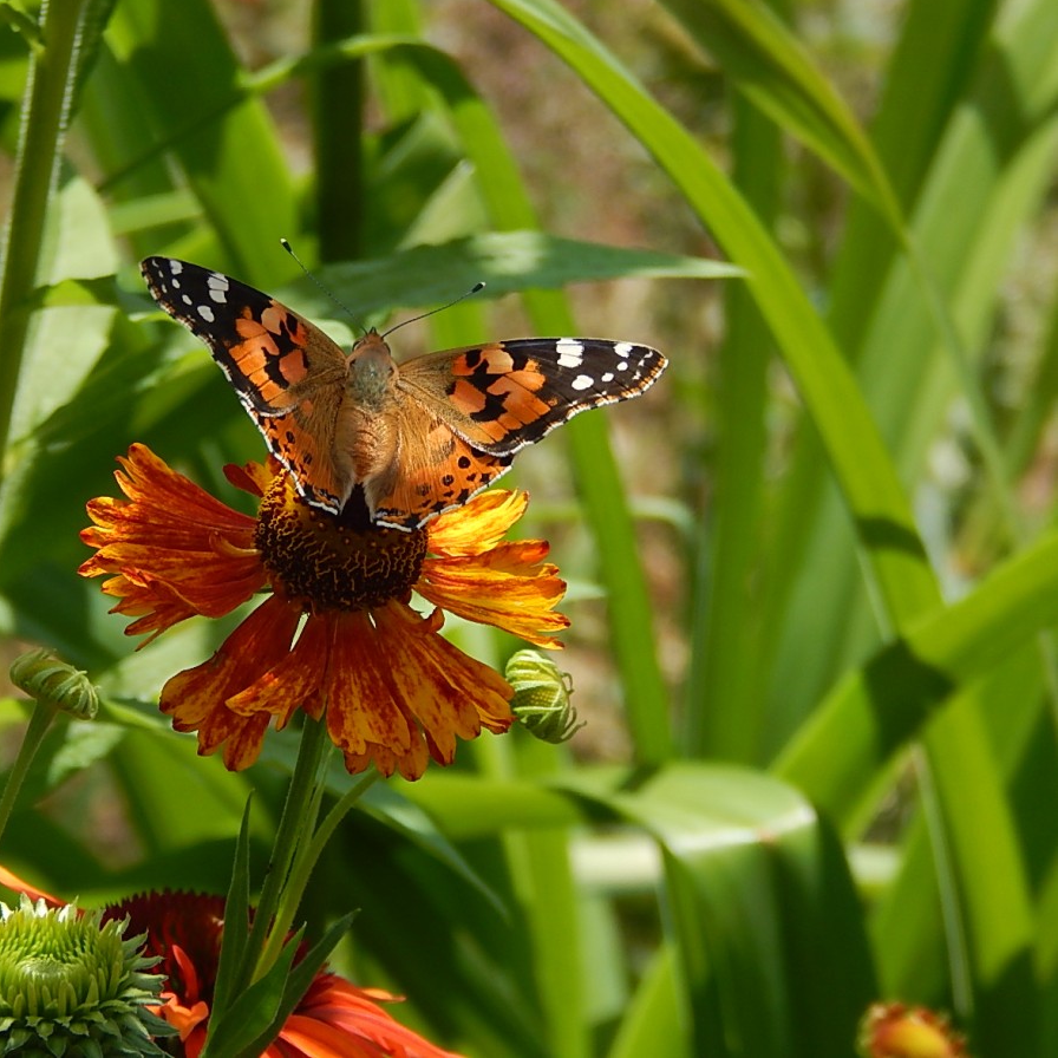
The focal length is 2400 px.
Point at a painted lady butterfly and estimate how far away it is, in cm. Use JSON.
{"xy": [389, 403], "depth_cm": 27.9}
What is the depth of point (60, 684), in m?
0.218
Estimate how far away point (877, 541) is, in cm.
35.7
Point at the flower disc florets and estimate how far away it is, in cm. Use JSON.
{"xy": [332, 554], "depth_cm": 24.5}
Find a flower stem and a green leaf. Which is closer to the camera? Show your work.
Flower stem: pixel (287, 849), depth ≈ 21.3 cm
Green leaf: pixel (494, 269), depth ≈ 28.1 cm
Compare the depths: 21.3 < 28.1
Closer to the camera: flower stem
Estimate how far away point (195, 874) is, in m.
0.336
